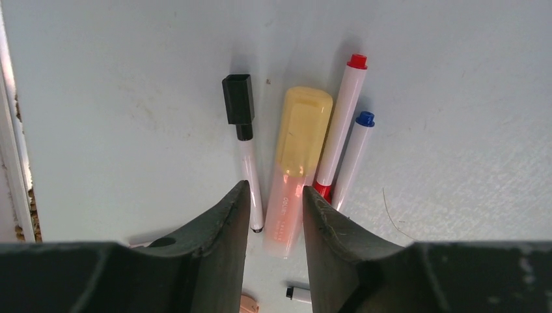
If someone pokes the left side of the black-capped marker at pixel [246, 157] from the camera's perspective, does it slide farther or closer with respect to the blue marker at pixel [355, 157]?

closer

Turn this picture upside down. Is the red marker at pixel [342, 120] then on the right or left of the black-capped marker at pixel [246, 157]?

left

